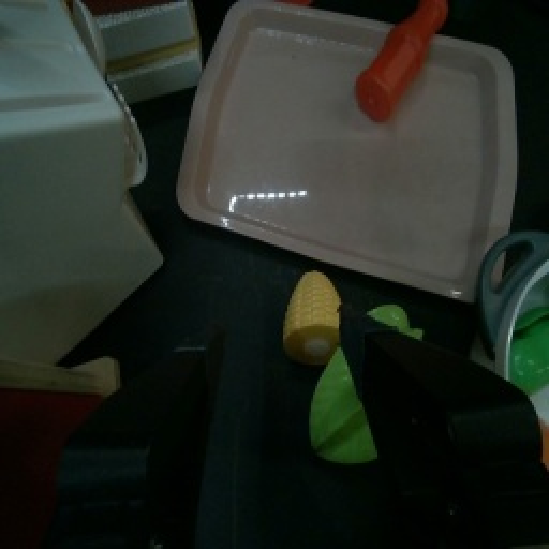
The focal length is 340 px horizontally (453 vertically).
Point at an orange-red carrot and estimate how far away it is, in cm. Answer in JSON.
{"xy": [399, 58], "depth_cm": 22.1}
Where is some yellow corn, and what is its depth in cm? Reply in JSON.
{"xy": [312, 320], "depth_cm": 17.3}
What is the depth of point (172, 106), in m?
0.257
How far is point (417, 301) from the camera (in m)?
0.213
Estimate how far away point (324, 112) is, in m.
0.247
